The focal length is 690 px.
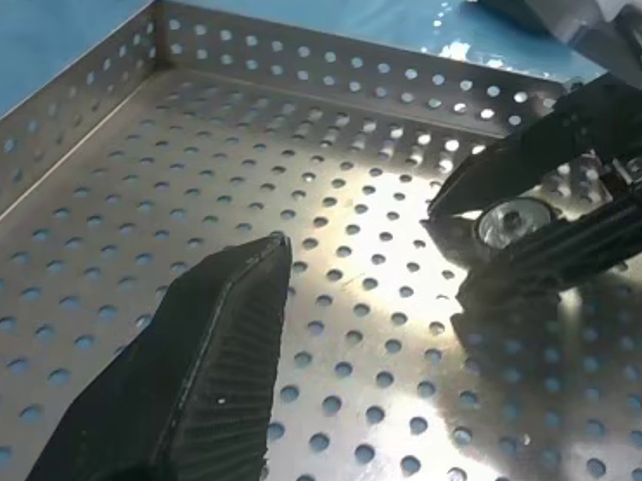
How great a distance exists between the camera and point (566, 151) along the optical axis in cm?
26.4

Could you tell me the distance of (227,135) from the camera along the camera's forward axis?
334 millimetres

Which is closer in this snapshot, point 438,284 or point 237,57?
point 438,284

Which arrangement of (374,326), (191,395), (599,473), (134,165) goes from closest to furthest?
(191,395)
(599,473)
(374,326)
(134,165)

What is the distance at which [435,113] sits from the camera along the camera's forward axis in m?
0.343

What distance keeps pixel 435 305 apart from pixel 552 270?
4.7 cm

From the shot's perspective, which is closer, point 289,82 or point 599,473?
point 599,473

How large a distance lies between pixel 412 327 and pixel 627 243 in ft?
0.277

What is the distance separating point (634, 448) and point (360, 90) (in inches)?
8.44

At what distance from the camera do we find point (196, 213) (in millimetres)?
295

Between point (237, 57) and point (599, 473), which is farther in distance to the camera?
point (237, 57)

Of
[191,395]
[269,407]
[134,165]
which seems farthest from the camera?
[134,165]

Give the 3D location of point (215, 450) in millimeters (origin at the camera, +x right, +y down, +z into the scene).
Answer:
(-10, 22, 73)

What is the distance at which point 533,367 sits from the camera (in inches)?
9.60

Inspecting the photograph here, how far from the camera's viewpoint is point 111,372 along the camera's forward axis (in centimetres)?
7.4

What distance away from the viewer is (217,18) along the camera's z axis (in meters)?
0.356

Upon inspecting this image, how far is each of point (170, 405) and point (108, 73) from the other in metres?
0.290

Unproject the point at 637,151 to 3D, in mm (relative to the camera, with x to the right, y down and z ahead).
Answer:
(113, -32, 230)

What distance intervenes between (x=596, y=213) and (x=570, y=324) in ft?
0.159

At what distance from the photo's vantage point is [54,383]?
237mm

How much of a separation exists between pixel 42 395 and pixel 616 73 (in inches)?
8.99

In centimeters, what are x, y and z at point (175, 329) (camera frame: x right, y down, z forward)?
(-1.5, 1.0, 7.8)

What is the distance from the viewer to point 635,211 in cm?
22.8
